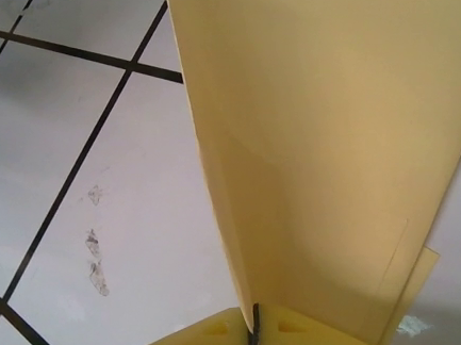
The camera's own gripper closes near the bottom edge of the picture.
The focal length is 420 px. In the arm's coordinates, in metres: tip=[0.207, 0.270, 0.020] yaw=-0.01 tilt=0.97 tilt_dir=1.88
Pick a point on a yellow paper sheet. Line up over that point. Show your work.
Yellow paper sheet: at (344, 40)
Going straight down, the gripper lands at: (276, 335)
Error right in the picture ≈ 0.027 m
Error up in the picture ≈ 0.077 m
Picture right, in the arm's axes = (cos(yaw), sin(yaw)) = (cos(-0.01), sin(-0.01)) = (1.000, -0.010)
Picture up, in the arm's axes = (-sin(yaw), cos(yaw)) = (0.010, 1.000)
Move = error right × picture right + error up × picture up = 0.027 × (1.000, -0.010) + 0.077 × (0.010, 1.000) = (0.028, 0.077) m
New position = tip + move = (0.207, 0.270) + (0.028, 0.077) = (0.235, 0.347) m
Length of the move = √(0.028² + 0.077²) = 0.082 m
Already lined up (within 0.02 m)? 0.082 ≥ 0.02, so no
